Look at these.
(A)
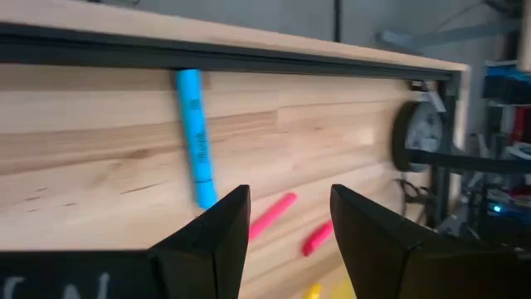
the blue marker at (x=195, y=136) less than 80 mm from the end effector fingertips No.
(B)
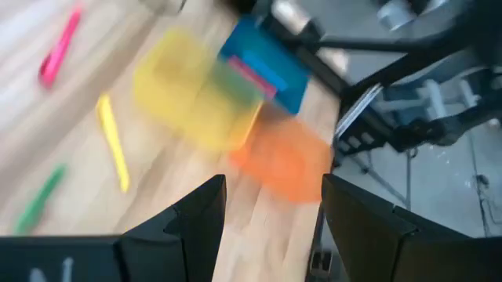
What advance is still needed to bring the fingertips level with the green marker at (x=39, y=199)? Around 154 mm.
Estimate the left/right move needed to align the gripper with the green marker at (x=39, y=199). 259 mm left.
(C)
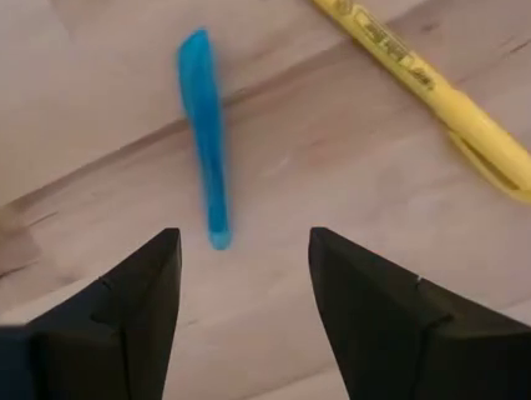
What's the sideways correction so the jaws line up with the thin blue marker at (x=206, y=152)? 12 mm left.
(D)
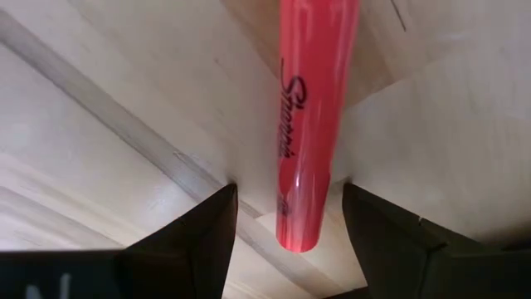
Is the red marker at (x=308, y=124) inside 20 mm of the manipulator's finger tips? No.
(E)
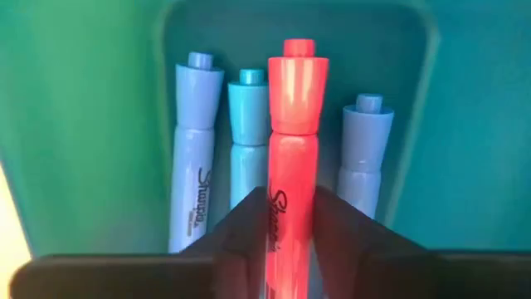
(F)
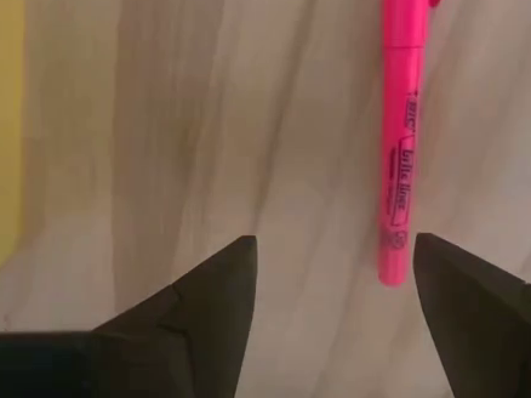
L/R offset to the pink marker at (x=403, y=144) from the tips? 19 mm right.
